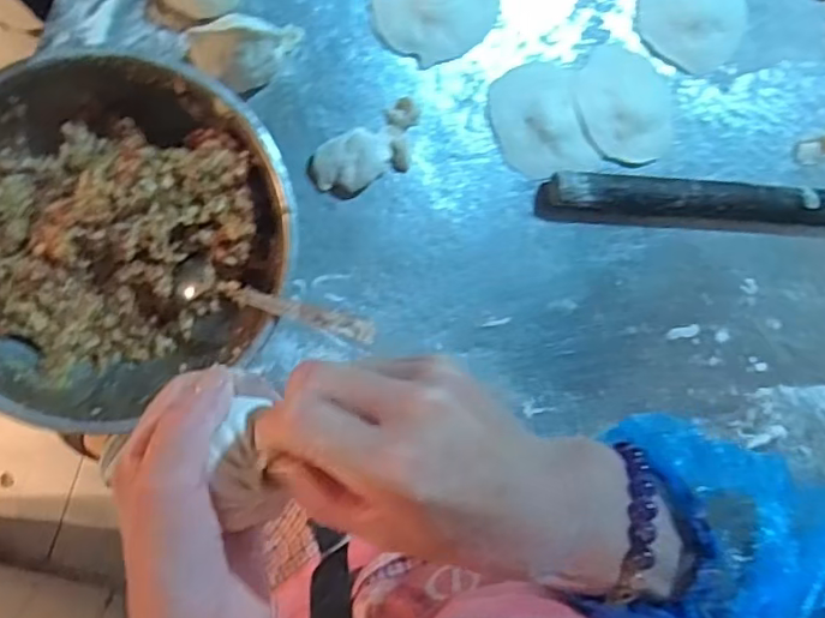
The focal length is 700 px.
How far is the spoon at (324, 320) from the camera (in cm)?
44.9
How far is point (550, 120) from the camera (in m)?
0.558
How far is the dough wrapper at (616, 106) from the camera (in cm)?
57.1
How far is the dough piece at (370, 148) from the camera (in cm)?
53.5
